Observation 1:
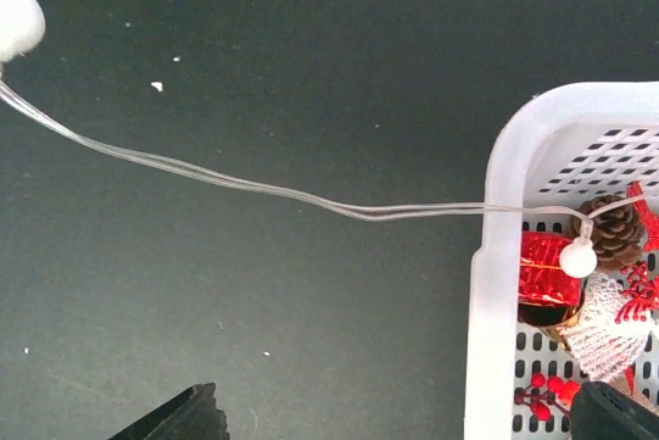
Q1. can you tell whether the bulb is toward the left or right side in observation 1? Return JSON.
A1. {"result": "right"}

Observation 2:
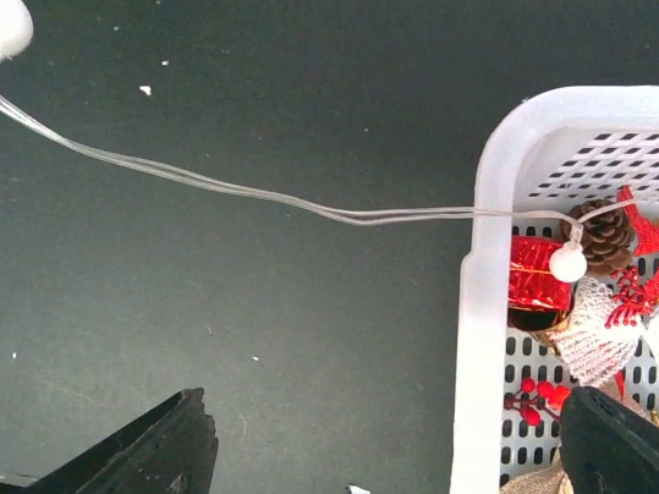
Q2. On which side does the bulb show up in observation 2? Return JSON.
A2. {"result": "right"}

